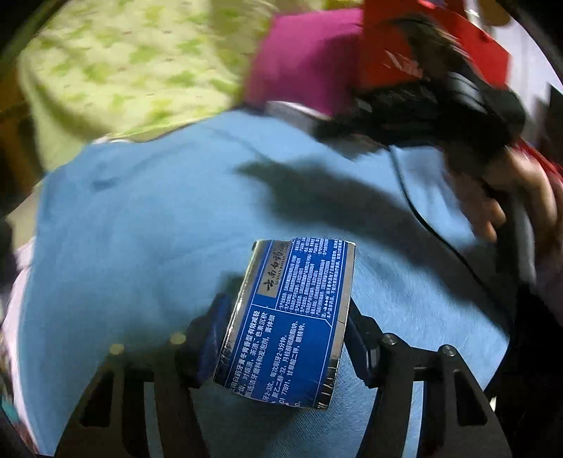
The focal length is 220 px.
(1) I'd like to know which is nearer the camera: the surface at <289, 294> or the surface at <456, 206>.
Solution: the surface at <289, 294>
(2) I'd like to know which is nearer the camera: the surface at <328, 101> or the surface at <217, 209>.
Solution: the surface at <217, 209>
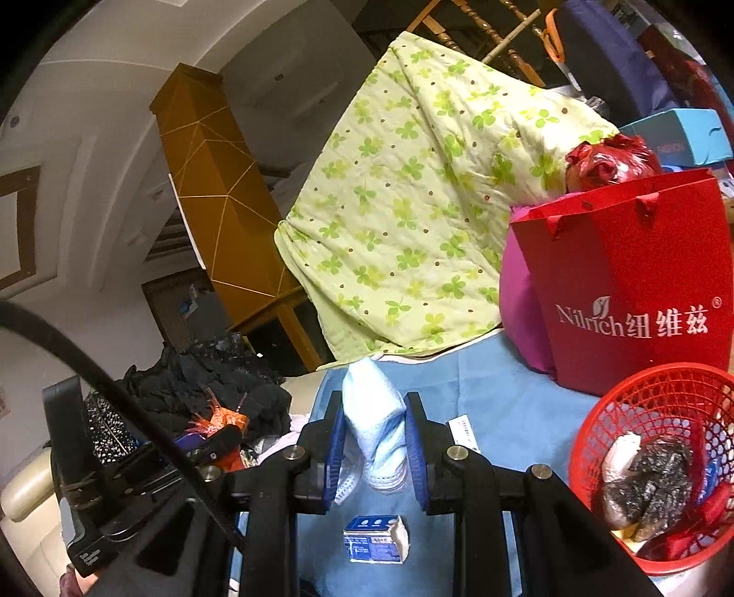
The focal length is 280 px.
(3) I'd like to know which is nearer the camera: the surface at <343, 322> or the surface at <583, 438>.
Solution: the surface at <583, 438>
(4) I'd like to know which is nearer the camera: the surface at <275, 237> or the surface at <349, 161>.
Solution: the surface at <349, 161>
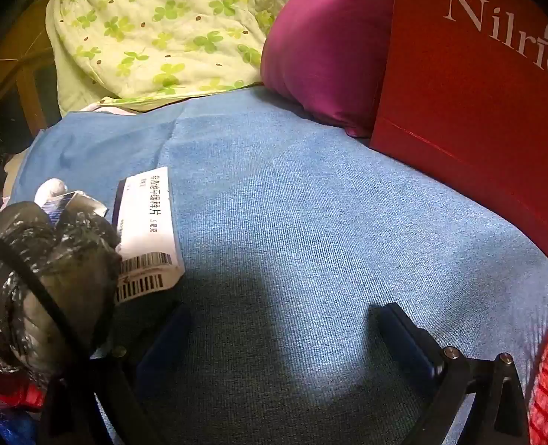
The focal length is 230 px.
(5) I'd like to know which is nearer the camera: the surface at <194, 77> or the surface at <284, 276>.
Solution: the surface at <284, 276>
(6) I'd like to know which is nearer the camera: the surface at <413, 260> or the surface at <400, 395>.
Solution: the surface at <400, 395>
